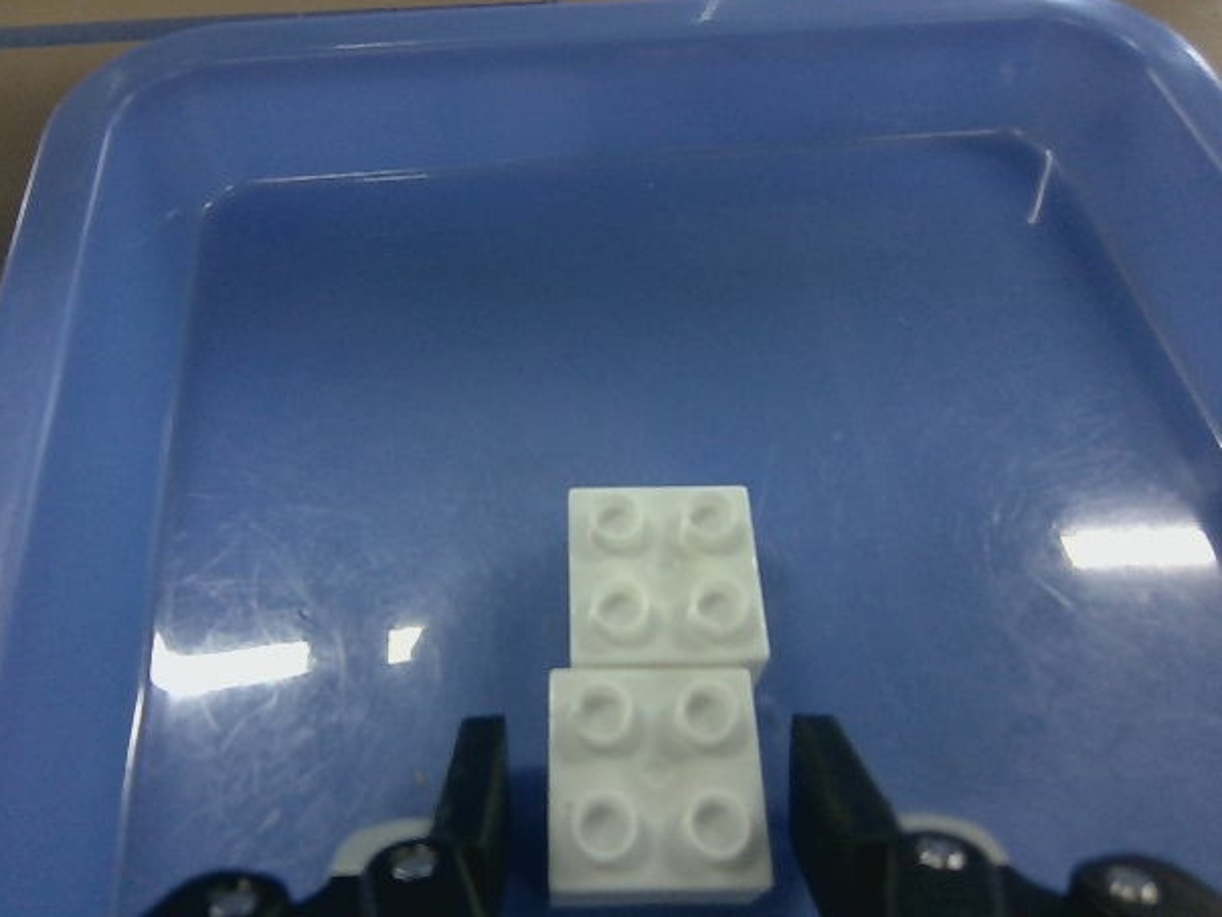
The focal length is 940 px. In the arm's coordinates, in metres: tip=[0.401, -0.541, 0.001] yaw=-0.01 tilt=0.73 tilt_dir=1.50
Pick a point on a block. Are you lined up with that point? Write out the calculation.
Block: pixel (658, 820)
Going straight down, the gripper lands at: (647, 770)
Error right in the image: about -0.001 m
Error up in the image: about -0.013 m
Image right, in the arm's axes = (cos(yaw), sin(yaw)) = (cos(-0.01), sin(-0.01)) = (1.000, -0.010)
Image up, in the arm's axes = (-sin(yaw), cos(yaw)) = (0.010, 1.000)
Move = error right * image right + error up * image up = -0.001 * (1.000, -0.010) + (-0.013) * (0.010, 1.000) = (-0.001, -0.013) m
Target = tip + move = (0.401, -0.541) + (-0.001, -0.013) = (0.400, -0.554) m
Distance to move = sqrt((-0.001)^2 + (-0.013)^2) = 0.013 m
Lined up (within 0.02 m)? 0.013 < 0.02, so yes
